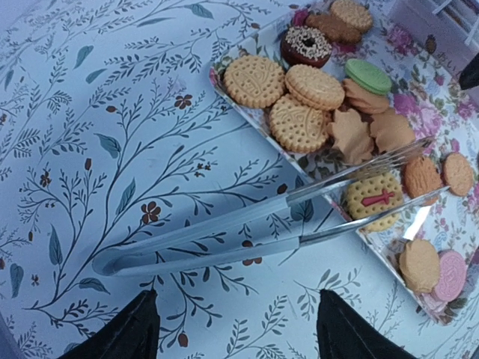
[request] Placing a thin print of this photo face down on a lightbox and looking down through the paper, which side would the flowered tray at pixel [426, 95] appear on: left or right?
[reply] Left
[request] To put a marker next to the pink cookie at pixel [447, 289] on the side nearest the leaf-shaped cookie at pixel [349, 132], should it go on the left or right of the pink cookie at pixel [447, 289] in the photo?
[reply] Left
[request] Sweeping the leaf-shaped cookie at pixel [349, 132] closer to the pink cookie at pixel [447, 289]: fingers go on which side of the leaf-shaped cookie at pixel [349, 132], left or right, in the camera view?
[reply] Left
